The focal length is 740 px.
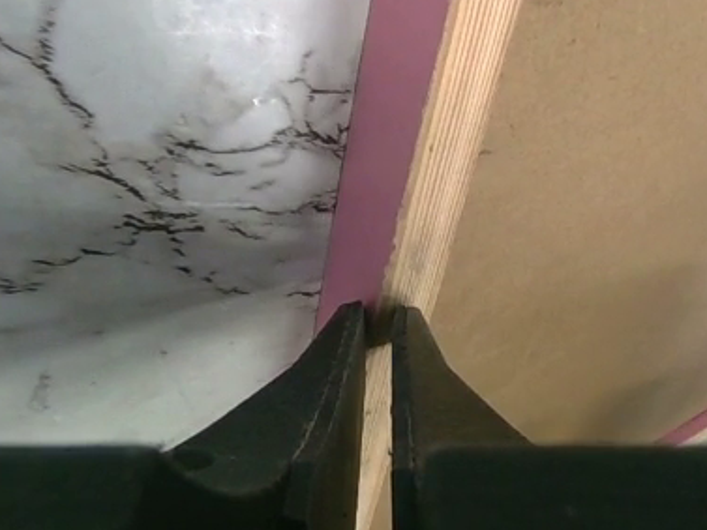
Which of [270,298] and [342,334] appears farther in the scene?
[270,298]

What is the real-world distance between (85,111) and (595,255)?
0.496 feet

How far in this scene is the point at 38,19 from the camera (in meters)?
0.099

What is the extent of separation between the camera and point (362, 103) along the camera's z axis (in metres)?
0.134

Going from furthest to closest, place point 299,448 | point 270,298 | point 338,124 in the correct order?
point 270,298 > point 338,124 > point 299,448

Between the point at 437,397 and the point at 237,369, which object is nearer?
the point at 437,397

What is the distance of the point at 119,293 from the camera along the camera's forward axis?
136mm

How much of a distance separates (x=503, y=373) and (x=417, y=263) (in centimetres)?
8.9

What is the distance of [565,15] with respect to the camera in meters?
0.144

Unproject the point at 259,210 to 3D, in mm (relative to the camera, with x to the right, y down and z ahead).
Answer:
(-17, -10, 141)

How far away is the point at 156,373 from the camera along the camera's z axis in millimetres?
154

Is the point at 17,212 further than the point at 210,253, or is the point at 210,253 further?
the point at 210,253

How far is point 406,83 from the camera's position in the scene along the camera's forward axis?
123mm

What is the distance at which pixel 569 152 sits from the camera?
173 mm

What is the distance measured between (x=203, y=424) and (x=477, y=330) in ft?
0.242

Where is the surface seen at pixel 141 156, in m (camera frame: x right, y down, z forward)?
(-0.034, -0.018, 0.121)

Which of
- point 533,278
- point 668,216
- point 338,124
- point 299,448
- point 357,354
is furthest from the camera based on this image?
point 668,216

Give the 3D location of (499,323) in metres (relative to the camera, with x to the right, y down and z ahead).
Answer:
(0.041, 0.016, 0.202)

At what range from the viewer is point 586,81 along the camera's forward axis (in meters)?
0.160

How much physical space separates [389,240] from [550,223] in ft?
0.216

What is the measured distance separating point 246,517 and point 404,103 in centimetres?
9.1

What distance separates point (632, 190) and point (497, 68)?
0.093m

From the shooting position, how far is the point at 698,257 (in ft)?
0.850
